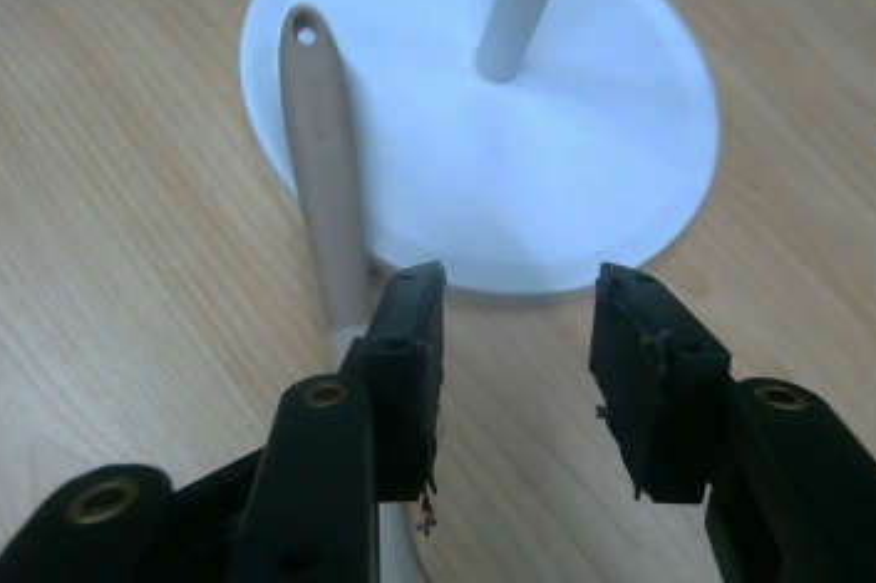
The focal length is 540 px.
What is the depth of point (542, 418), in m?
0.193
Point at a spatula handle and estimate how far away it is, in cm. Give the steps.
Position in the image: (328, 189)
Edge pixels: (299, 186), (358, 176)
Apparent span = √((358 − 299)² + (186 − 176)²) = 60 px
Physical span ≈ 2.0 cm
Depth = focal length × physical span ÷ apparent span = 540 × 2.0 ÷ 60 = 18.0 cm
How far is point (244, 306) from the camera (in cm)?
18.7
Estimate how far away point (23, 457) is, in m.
0.159
